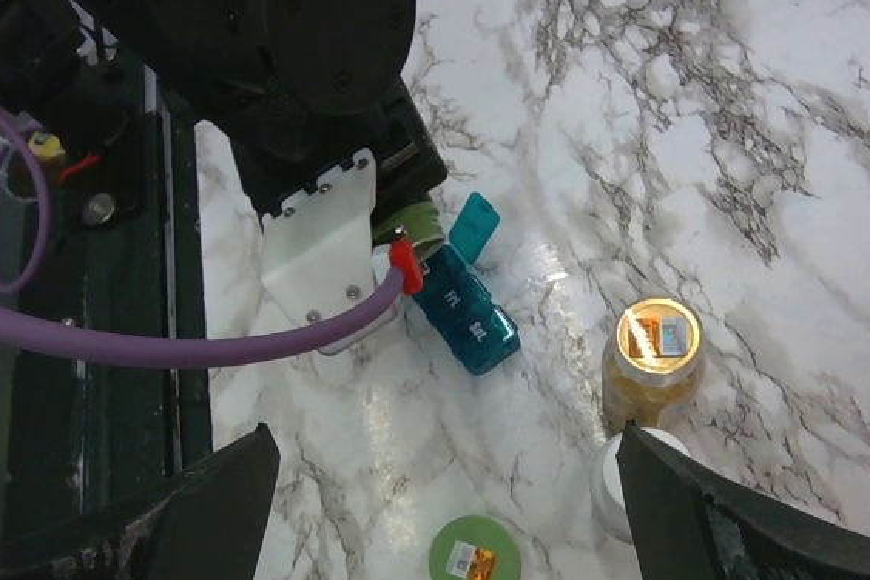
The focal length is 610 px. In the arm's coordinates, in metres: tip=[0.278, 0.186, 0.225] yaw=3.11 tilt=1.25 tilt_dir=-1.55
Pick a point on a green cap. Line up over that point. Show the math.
Green cap: pixel (475, 562)
Where the gripper would land: (527, 538)
Error right in the picture ≈ -0.027 m
Error up in the picture ≈ -0.013 m
Picture right, in the arm's axes = (cos(yaw), sin(yaw)) = (cos(3.11), sin(3.11)) = (-1.000, 0.032)
Picture up, in the arm's axes = (-sin(yaw), cos(yaw)) = (-0.032, -1.000)
Move = error right × picture right + error up × picture up = -0.027 × (-1.000, 0.032) + (-0.013) × (-0.032, -1.000) = (0.027, 0.012) m
New position = tip + move = (0.278, 0.186) + (0.027, 0.012) = (0.305, 0.198) m
Length of the move = √(0.027² + 0.012²) = 0.030 m
Already lined up (within 0.02 m)? 0.030 ≥ 0.02, so no
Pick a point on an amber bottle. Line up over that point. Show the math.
Amber bottle: pixel (651, 358)
Where the gripper would land: (527, 538)
Error right in the picture ≈ 0.068 m
Error up in the picture ≈ 0.065 m
Picture right, in the arm's axes = (cos(yaw), sin(yaw)) = (cos(3.11), sin(3.11)) = (-1.000, 0.032)
Picture up, in the arm's axes = (-sin(yaw), cos(yaw)) = (-0.032, -1.000)
Move = error right × picture right + error up × picture up = 0.068 × (-1.000, 0.032) + 0.065 × (-0.032, -1.000) = (-0.070, -0.063) m
New position = tip + move = (0.278, 0.186) + (-0.070, -0.063) = (0.208, 0.123) m
Length of the move = √((-0.070)² + (-0.063)²) = 0.094 m
Already lined up (within 0.02 m)? 0.094 ≥ 0.02, so no
